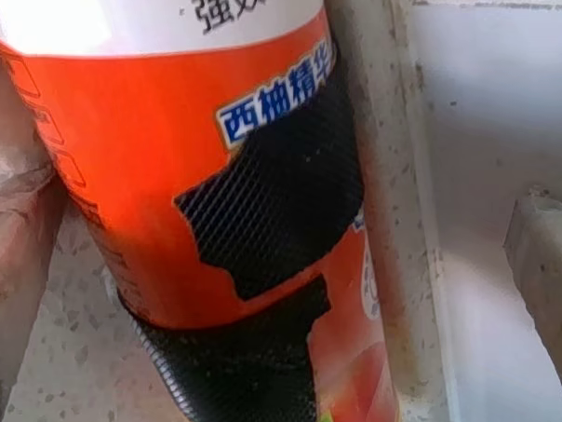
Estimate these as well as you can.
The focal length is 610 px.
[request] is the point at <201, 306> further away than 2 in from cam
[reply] Yes.
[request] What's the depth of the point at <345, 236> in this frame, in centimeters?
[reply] ~11.4 cm.
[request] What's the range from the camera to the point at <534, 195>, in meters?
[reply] ~0.134 m.
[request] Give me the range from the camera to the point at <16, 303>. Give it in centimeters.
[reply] ~9.9 cm.
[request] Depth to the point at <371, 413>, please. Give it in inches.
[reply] ~5.4 in.
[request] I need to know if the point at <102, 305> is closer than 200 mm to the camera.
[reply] Yes.
